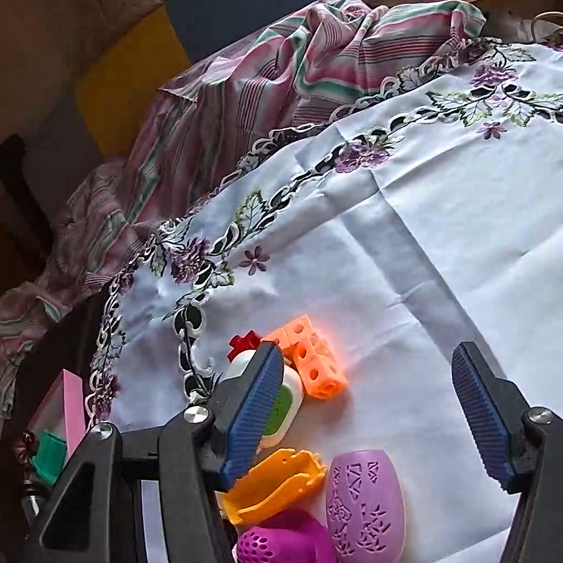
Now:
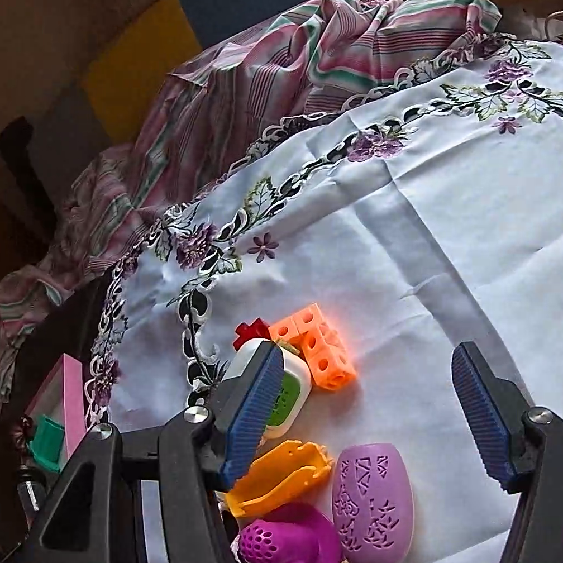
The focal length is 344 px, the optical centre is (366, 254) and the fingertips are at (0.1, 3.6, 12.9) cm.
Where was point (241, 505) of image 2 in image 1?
[238, 513]
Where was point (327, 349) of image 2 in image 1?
[317, 359]
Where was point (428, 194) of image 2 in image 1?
[414, 202]
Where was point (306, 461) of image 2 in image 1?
[300, 469]
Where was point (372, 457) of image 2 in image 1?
[363, 463]
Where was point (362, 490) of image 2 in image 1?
[353, 495]
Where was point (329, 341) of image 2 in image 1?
[319, 351]
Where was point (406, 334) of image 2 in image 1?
[394, 342]
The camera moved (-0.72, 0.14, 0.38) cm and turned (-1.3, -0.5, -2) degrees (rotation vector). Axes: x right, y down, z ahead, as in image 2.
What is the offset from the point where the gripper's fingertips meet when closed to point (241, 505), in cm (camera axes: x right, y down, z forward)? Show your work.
Same point in image 1: (238, 513)
Lens distortion: too large to triangulate
Depth: about 15.0 cm
Right of the camera: about -7.2 cm
Down from the camera: about 14.6 cm
Offset = (right, down, depth) - fingertips = (-7.2, 14.6, 15.0) - (0.1, 3.6, 12.9) = (-7.3, 11.0, 2.1) cm
Is that point where the fingertips would close? no
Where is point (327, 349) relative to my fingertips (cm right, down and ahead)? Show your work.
Same point in image 1: (317, 359)
Lens distortion: too large to triangulate
Depth: about 20.6 cm
Right of the camera: about -2.4 cm
Down from the camera: about 5.9 cm
Offset = (right, down, depth) - fingertips = (-2.4, 5.9, 20.6) - (0.1, 3.6, 12.9) = (-2.5, 2.3, 7.7) cm
Is that point where the fingertips would close? no
